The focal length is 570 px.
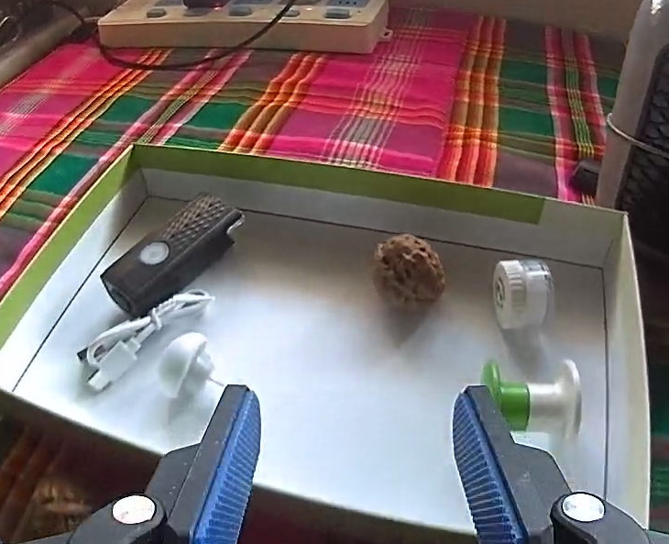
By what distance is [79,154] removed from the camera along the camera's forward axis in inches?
13.12

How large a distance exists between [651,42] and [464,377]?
155 mm

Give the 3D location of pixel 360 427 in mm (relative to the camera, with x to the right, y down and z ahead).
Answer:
(9, 56, 198)

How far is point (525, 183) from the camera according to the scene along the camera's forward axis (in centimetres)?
28.8

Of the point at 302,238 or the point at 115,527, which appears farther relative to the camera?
the point at 302,238

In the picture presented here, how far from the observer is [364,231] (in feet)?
0.874

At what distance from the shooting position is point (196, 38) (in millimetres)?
432

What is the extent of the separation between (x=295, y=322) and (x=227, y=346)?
0.098 feet

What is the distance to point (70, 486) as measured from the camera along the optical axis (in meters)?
0.162

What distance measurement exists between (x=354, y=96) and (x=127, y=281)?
0.209m

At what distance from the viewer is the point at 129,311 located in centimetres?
22.6

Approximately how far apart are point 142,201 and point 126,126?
96 millimetres

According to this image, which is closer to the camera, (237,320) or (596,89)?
(237,320)

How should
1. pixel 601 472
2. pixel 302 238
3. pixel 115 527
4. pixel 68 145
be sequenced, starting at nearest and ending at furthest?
1. pixel 115 527
2. pixel 601 472
3. pixel 302 238
4. pixel 68 145

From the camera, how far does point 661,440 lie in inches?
7.26

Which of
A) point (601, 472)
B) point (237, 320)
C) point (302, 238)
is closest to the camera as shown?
point (601, 472)

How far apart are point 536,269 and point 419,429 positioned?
0.251 feet

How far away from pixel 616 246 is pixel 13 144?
1.259 feet

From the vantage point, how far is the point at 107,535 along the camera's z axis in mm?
72

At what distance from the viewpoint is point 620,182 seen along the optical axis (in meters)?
0.226

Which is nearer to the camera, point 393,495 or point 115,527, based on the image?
point 115,527

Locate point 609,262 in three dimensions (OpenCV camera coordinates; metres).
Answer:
(0.121, -0.004, 0.228)

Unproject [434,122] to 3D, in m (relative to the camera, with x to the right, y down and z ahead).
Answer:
(0.062, -0.092, 0.337)
